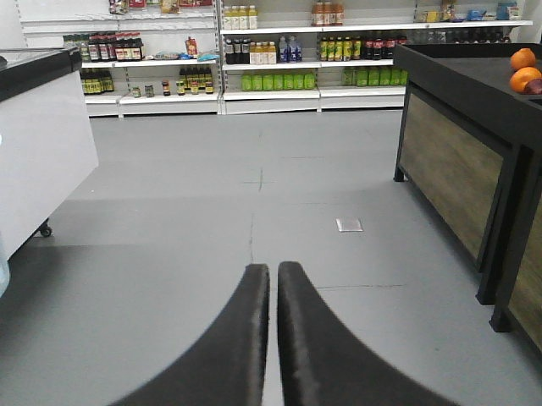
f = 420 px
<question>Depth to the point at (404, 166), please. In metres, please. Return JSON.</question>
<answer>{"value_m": 2.34}</answer>
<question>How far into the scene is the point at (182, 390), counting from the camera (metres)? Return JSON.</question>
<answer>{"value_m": 0.06}</answer>
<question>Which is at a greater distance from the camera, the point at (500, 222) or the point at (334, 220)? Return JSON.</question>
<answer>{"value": "point at (334, 220)"}</answer>
